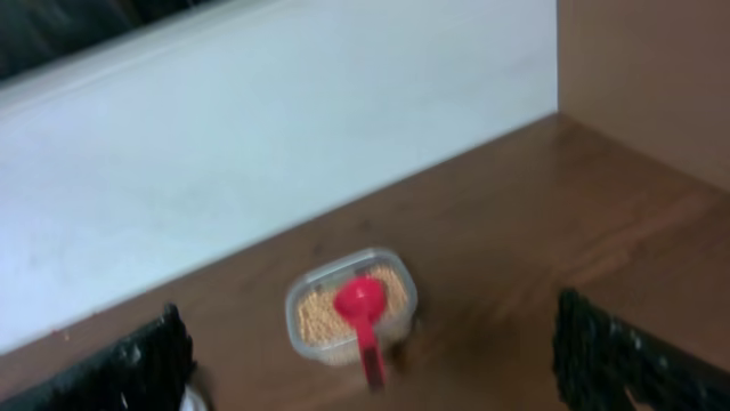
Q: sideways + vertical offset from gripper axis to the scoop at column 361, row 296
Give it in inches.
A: Move the gripper 0.1 in left and 8.5 in down.
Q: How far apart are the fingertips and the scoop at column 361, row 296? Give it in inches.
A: Distance is 14.2 in.
